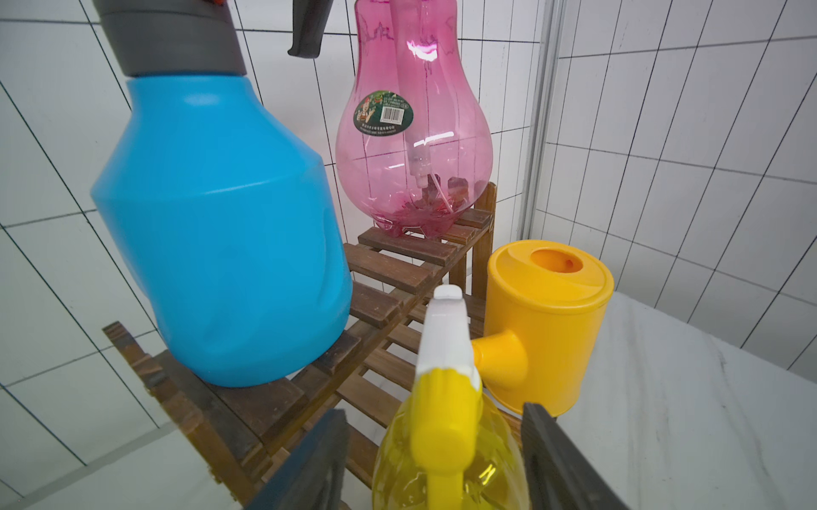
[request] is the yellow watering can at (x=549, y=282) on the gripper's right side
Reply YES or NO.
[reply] YES.
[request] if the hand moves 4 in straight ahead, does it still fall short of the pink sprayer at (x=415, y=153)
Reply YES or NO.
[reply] YES.
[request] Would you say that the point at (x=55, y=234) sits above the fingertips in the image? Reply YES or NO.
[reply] YES.
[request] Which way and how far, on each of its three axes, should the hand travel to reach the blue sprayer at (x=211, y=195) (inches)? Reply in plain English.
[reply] In the end effector's own frame, reaching the blue sprayer at (x=211, y=195) takes a move of 2.9 in left, 2.4 in up and 1.4 in forward.
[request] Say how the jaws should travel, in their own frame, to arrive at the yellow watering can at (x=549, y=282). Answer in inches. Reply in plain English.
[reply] The fingertips will meet the yellow watering can at (x=549, y=282) after a gripper-frame move of 3.8 in right, 1.1 in down and 4.9 in forward.
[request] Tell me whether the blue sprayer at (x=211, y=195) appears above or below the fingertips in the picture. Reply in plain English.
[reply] In the picture, the blue sprayer at (x=211, y=195) is above the fingertips.
